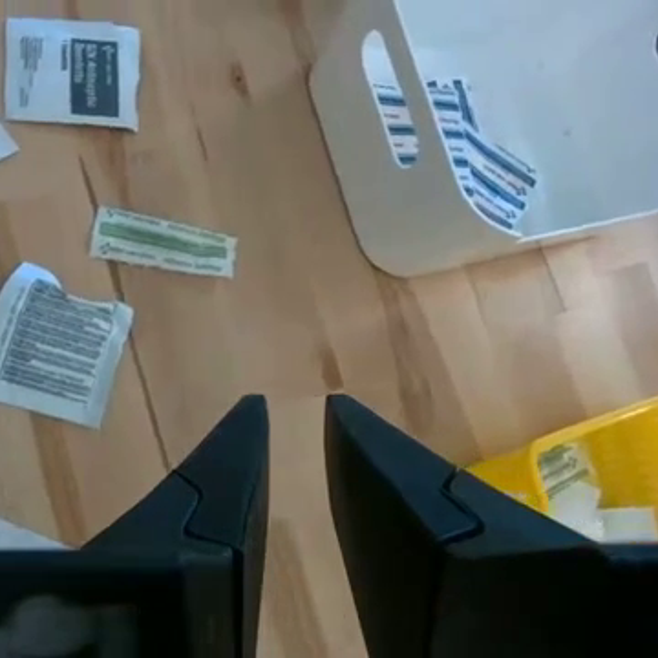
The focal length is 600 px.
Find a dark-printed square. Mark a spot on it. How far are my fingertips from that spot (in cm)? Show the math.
Where the fingertips would meet: pixel (310, 426), depth ~ 10.9 cm
Dark-printed square: pixel (95, 53), depth ~ 25.9 cm
Ahead = object depth - fingertip depth = 25.9 - 10.9 = 15.0 cm
Right of the fingertips ~ -7.9 cm
Down from the fingertips ~ -13.7 cm
Straight-line distance = sqrt(ahead**2 + right**2 + down**2) = sqrt(15.0**2 + (-7.9)**2 + (-13.7)**2) = 21.8 cm
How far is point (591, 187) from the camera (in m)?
0.339
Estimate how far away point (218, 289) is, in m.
0.258
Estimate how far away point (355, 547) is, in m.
0.087
